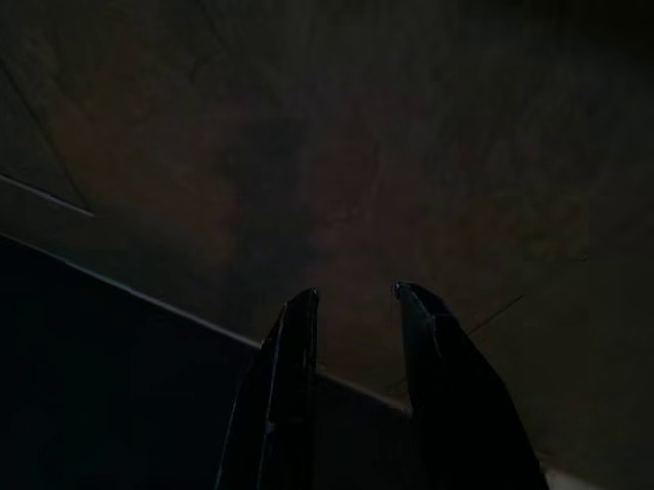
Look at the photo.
pixel (x=557, y=279) depth (from camera): 11 inches.
camera depth of pixel (x=341, y=179): 11 inches.
distance between pixel (x=414, y=144) and pixel (x=341, y=179): 2 inches.
depth reading for pixel (x=554, y=227): 10 inches.
range to pixel (x=183, y=98): 11 inches.
pixel (x=414, y=144) depth from viewpoint: 9 inches.
